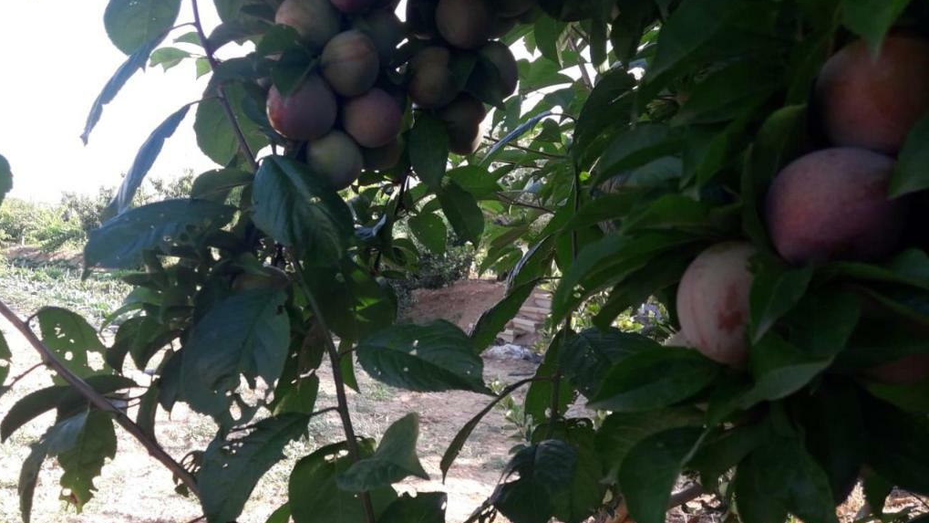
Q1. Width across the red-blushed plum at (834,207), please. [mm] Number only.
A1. 50

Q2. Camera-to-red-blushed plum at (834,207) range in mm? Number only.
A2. 392

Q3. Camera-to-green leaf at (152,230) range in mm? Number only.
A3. 593

